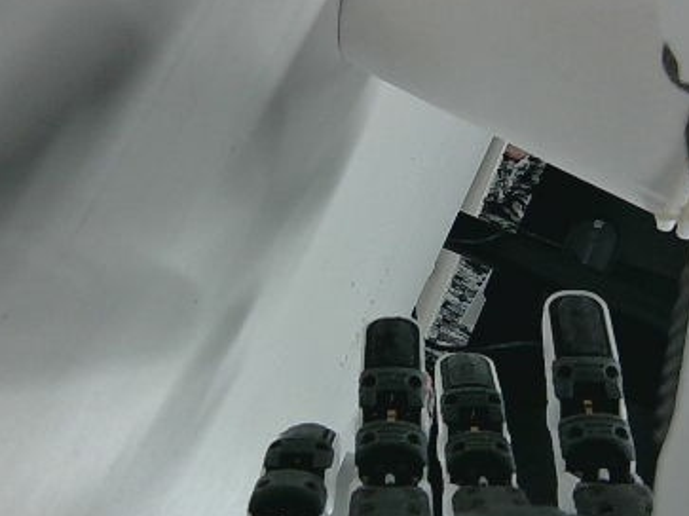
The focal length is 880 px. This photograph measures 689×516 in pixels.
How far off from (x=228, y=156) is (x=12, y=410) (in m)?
0.078

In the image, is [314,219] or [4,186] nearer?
[4,186]

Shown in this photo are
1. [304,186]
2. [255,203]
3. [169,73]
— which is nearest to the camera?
[169,73]

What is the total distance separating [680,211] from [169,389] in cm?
14.4

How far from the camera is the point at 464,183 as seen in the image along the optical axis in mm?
554

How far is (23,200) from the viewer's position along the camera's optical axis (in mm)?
151

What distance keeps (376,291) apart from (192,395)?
191 millimetres

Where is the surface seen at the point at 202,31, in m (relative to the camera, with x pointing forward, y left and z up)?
(0.181, 0.029, 0.046)

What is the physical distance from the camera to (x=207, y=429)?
11.28 inches

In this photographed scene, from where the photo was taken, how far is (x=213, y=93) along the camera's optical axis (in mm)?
198

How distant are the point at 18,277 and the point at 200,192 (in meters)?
0.061

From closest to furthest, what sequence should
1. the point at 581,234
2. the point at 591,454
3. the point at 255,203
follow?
the point at 591,454, the point at 255,203, the point at 581,234

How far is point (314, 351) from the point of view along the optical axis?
0.376 m

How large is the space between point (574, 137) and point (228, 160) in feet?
0.294

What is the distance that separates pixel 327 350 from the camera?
1.301ft

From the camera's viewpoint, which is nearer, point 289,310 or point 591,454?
point 591,454

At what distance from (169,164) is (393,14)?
0.270 ft

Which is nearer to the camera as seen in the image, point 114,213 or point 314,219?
point 114,213

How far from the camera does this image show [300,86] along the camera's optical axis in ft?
0.797

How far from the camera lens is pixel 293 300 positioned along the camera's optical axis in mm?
316

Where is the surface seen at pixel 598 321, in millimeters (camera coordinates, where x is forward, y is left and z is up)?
(199, -59, -15)

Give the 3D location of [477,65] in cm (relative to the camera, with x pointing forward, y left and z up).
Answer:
(23.3, -3.6, 5.2)

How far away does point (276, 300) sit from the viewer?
297 millimetres
